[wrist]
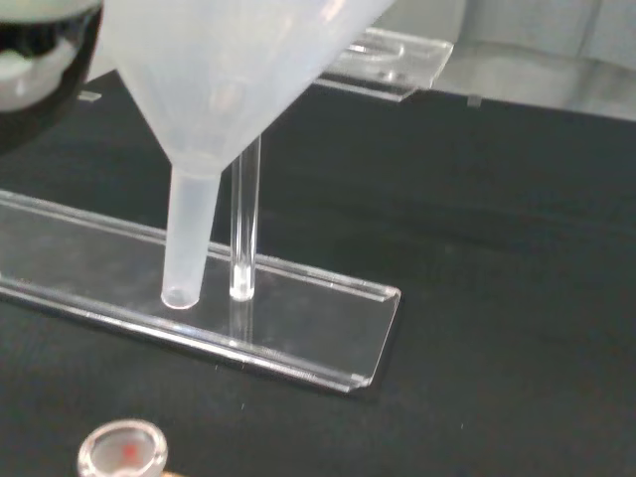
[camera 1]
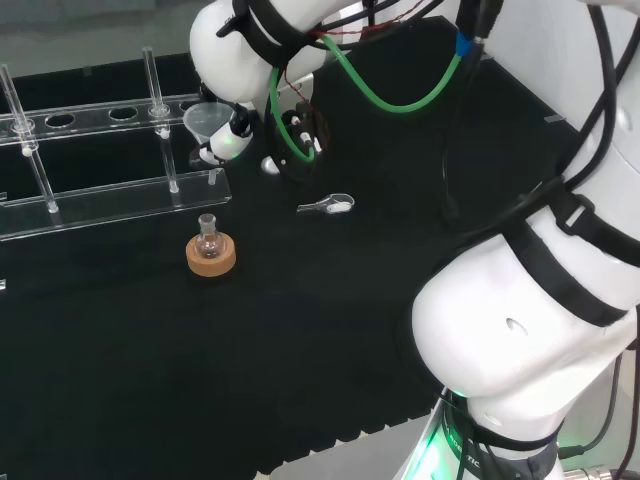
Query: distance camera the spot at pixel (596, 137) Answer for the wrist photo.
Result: 73.8 cm
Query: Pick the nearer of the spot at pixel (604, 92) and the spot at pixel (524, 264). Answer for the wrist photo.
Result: the spot at pixel (524, 264)
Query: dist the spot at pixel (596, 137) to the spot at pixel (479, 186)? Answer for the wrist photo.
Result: 24.0 cm
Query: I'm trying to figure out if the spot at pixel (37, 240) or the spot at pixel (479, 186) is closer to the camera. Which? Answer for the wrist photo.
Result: the spot at pixel (37, 240)
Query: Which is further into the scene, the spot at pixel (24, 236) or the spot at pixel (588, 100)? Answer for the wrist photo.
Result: the spot at pixel (588, 100)
